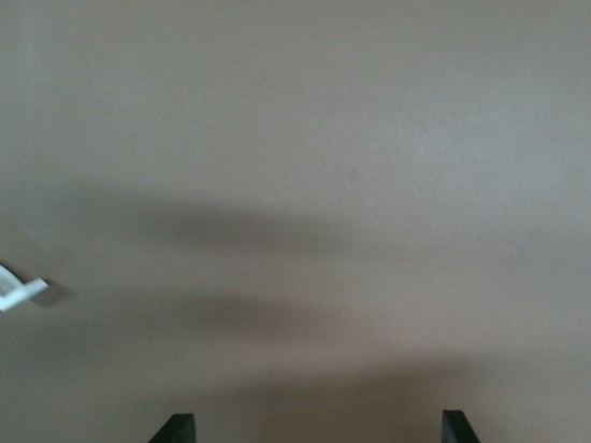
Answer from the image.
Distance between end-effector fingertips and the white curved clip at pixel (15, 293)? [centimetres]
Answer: around 28.9 cm
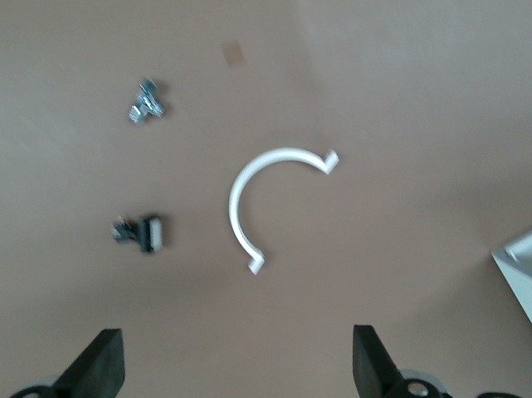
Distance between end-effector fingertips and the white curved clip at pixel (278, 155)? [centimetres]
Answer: around 37.9 cm
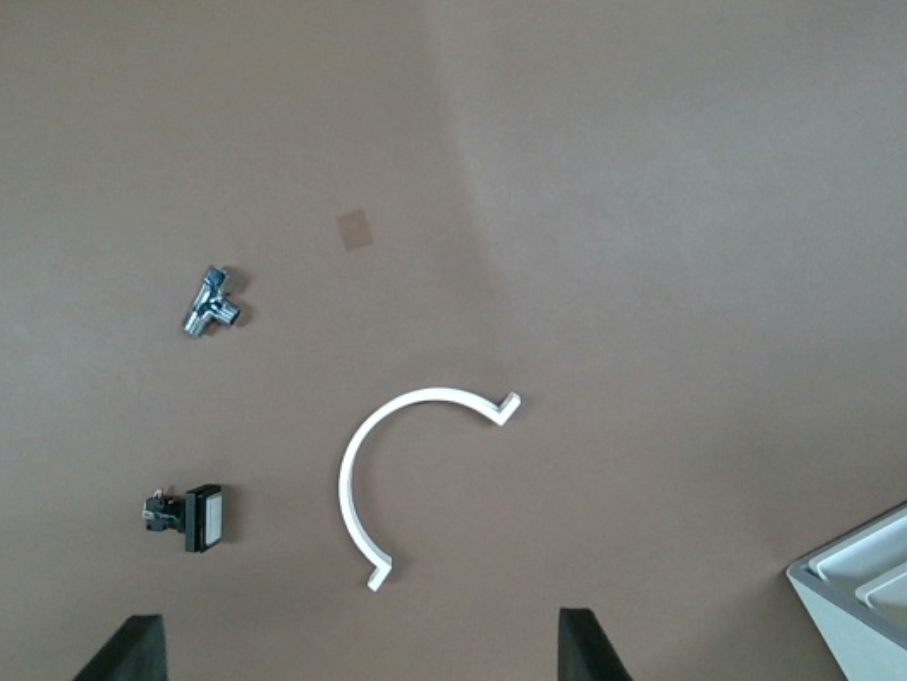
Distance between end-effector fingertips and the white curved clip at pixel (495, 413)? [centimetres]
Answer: around 38.4 cm
